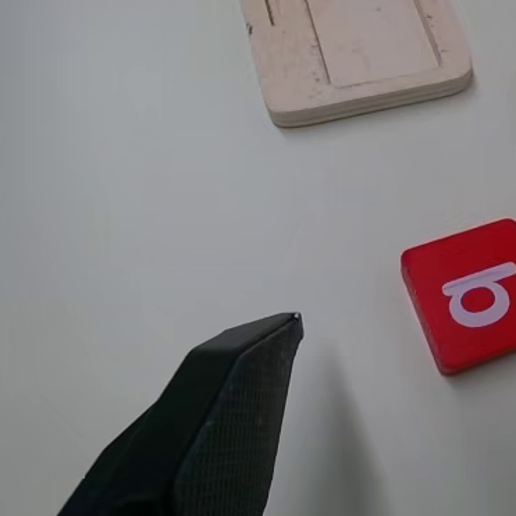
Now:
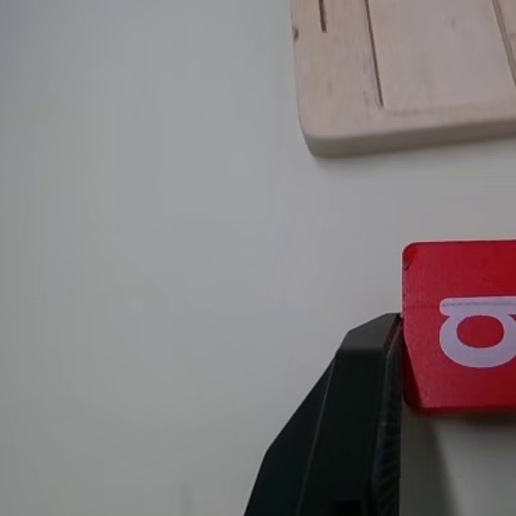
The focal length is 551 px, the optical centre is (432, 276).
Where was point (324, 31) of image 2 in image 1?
[273, 24]
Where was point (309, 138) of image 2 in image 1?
[273, 114]
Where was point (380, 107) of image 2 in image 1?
[328, 84]
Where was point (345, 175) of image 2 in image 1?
[306, 142]
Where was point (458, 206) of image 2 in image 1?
[401, 158]
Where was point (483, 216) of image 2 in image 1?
[422, 163]
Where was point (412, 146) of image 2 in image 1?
[358, 114]
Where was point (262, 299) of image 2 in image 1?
[253, 246]
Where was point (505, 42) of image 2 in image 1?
[424, 22]
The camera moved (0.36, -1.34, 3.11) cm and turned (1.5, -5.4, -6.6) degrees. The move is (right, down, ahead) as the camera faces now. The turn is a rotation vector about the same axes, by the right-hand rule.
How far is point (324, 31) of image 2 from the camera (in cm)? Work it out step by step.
Match in image 1: (273, 24)
Lens distortion: small
Without the rotation = (273, 24) rotated by (-1.5, 5.4, 6.6) degrees = (357, 33)
Shift in x = 357 − 324 = 33 px
Pixels from centre = 357 − 432 = -75 px
Depth = (focal length × move right − pixels from centre × move ahead) / shift = (551 × 0.36 − (-75) × 3.11) / 33 = (198.36 − (-233.25)) / 33 = 431.61 / 33 = 13.1 cm
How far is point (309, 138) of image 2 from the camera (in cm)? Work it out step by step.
Match in image 1: (273, 114)
Lens distortion: small
Without the rotation = (273, 114) rotated by (-1.5, 5.4, 6.6) degrees = (347, 119)
Shift in x = 347 − 309 = 38 px
Pixels from centre = 347 − 432 = -85 px
Depth = (focal length × move right − pixels from centre × move ahead) / shift = (551 × 0.36 − (-85) × 3.11) / 38 = (198.36 − (-264.35)) / 38 = 462.71 / 38 = 12.2 cm
